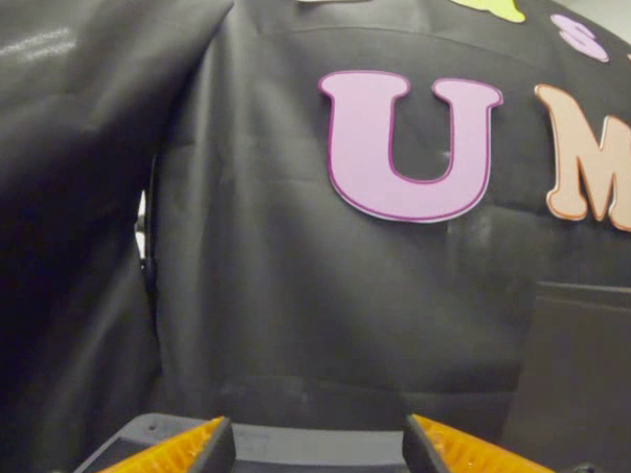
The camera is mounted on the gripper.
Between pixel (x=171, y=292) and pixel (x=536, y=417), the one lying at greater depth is pixel (x=171, y=292).
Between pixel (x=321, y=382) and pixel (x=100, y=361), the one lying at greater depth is pixel (x=321, y=382).
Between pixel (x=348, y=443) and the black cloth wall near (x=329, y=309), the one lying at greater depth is the black cloth wall near (x=329, y=309).
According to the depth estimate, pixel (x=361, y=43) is 21.8 inches from the camera.
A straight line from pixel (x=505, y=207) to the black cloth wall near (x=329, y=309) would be 14.3 inches long.
